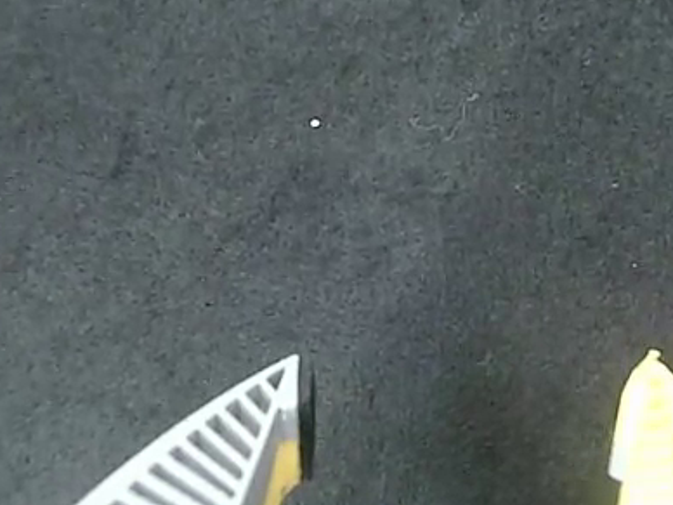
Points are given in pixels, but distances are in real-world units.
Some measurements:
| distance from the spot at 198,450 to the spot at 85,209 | 98 millimeters. |
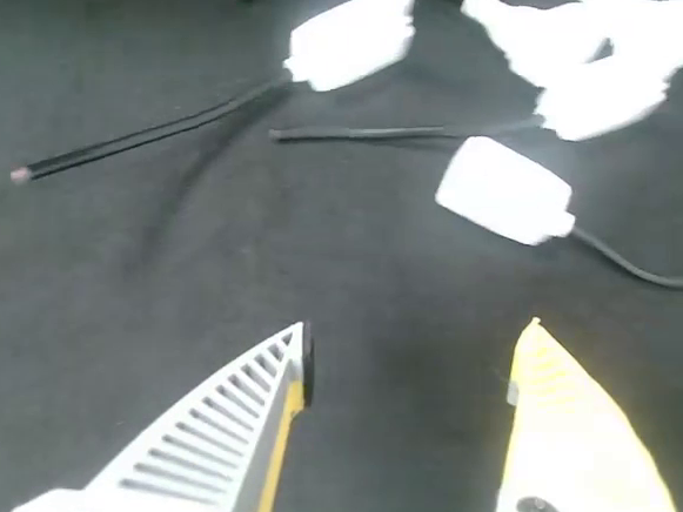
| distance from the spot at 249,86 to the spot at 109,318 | 123 millimeters. |
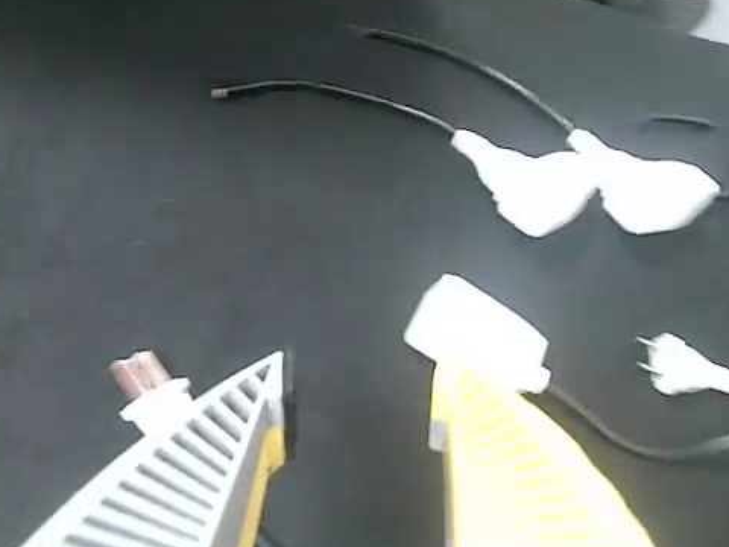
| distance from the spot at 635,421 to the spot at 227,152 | 209 millimeters. |
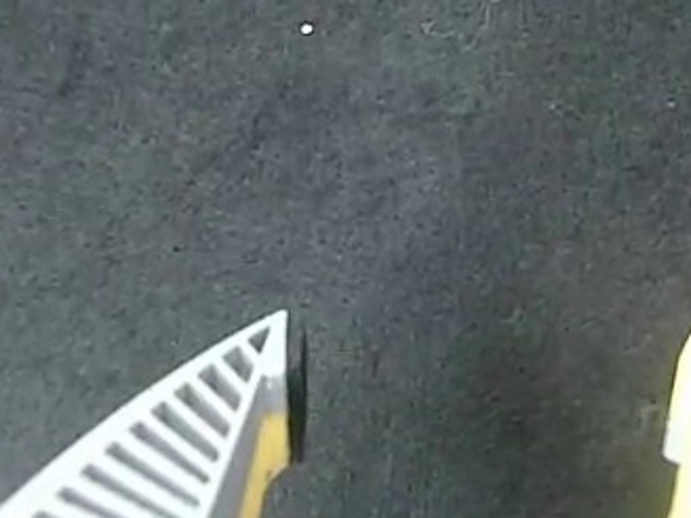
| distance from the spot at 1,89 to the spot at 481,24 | 95 millimeters. |
